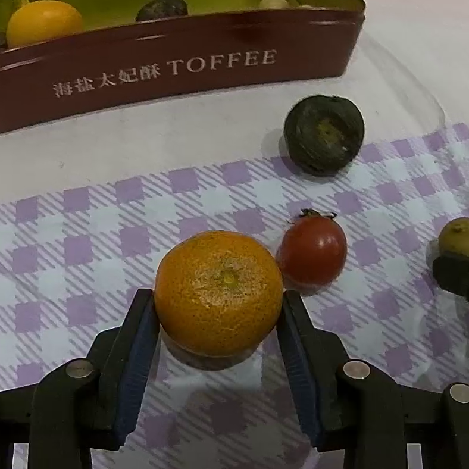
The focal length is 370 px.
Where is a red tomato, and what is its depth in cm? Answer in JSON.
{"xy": [311, 256], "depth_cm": 13.5}
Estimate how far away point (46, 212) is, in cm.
16.0
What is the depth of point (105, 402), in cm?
7.0
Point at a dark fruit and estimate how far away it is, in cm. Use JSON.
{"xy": [325, 130], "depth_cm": 16.5}
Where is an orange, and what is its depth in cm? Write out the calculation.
Position in the image: (219, 283)
Opposite edges: (154, 294), (282, 294)
Span in pixels = 282 - 154 = 128 px
Physical span ~ 4.0 cm
Depth = focal length * physical span / span in pixels = 370 * 4.0 / 128 = 11.6 cm
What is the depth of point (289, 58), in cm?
19.8
